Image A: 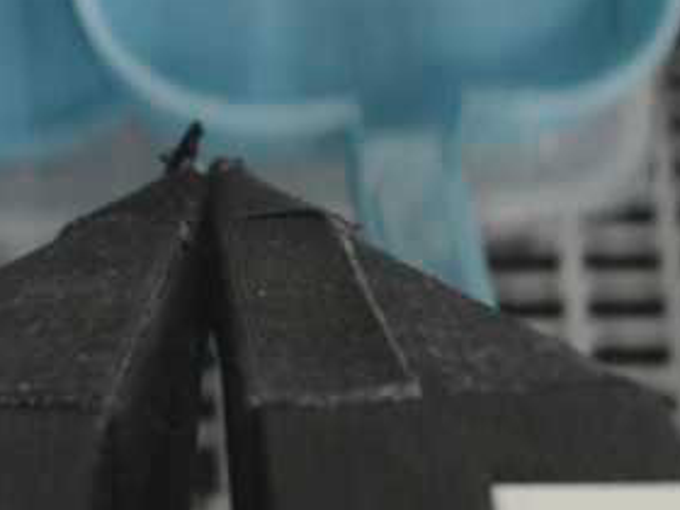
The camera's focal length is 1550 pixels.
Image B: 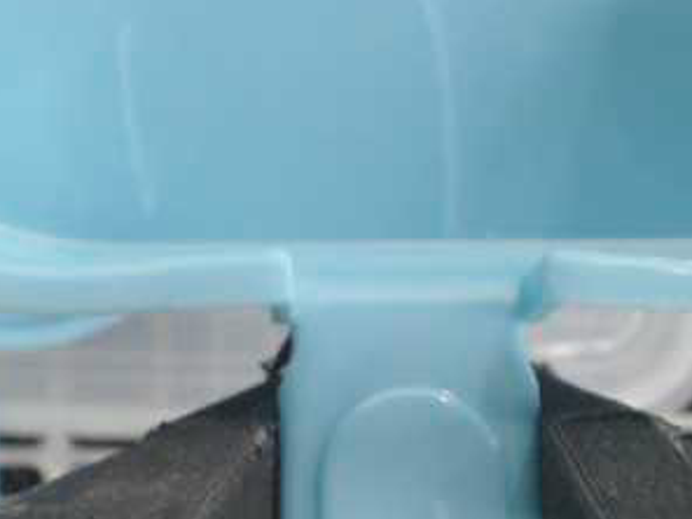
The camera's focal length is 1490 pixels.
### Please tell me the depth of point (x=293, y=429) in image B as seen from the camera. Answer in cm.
13.7

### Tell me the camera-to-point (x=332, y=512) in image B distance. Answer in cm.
13.5

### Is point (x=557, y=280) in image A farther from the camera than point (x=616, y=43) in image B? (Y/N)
Y.

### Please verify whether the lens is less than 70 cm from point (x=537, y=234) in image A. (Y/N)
Y.

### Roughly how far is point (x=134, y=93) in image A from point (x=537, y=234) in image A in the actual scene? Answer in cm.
15.9

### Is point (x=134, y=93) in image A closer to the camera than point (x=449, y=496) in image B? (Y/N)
N.

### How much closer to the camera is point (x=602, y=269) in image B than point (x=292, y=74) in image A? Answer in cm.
24.9

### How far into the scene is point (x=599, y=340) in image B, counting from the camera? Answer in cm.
33.9

